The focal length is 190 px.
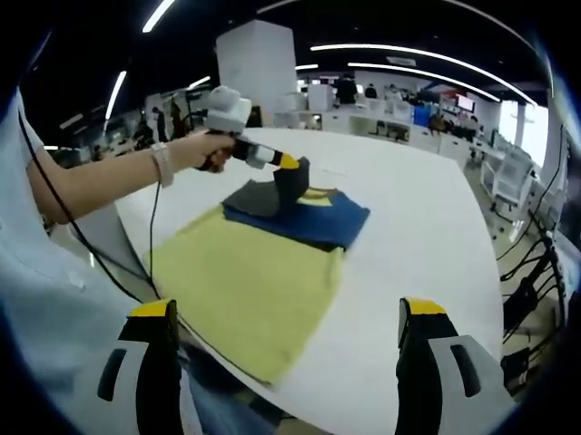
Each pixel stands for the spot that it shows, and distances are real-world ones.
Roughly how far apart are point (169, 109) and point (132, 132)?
1379 millimetres

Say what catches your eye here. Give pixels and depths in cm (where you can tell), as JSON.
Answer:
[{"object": "yellow template", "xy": [245, 276], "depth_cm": 29.6}, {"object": "navy garment", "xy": [313, 217], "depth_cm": 40.5}, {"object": "white table", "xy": [408, 199], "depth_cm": 44.4}, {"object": "cable", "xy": [151, 232]}]

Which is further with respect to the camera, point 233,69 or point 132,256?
point 233,69

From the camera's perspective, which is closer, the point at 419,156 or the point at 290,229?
the point at 290,229

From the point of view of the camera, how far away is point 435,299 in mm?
213

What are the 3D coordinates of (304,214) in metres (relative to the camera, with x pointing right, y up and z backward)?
(0.037, 0.008, -0.419)

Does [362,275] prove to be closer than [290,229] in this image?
Yes

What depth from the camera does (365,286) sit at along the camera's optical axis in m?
0.26

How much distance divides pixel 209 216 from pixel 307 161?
0.27 meters

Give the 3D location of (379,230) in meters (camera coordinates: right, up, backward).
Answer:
(0.185, -0.025, -0.359)

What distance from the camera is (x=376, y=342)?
0.19 metres

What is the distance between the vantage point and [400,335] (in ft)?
0.25

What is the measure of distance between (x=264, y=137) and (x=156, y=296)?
1073 mm

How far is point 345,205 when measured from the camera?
17.13 inches

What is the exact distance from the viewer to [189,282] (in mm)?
287

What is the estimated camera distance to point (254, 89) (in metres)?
2.61

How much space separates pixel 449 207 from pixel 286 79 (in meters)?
3.52

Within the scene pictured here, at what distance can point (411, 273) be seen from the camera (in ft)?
0.86
